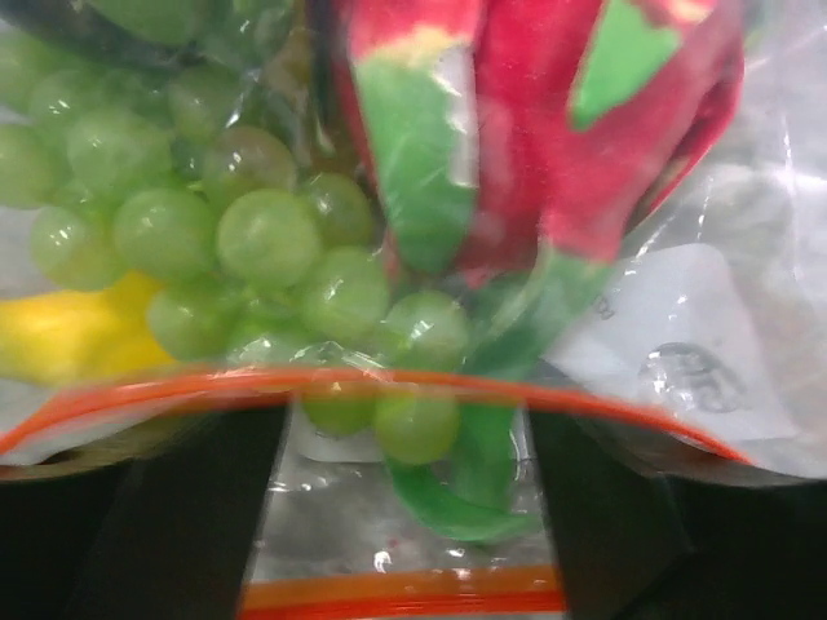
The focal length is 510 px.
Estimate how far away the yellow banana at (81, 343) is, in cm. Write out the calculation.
Real size ≈ 1.9 cm
Endpoints: (71, 292), (89, 379)
Apparent size = √((89 − 71)² + (379 − 292)²) = 89 px
Distance from the camera = focal length × real size / apparent size = 510 × 1.9 / 89 = 10.9 cm
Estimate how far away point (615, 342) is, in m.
0.152
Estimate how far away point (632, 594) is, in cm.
7.5
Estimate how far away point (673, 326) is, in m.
0.150
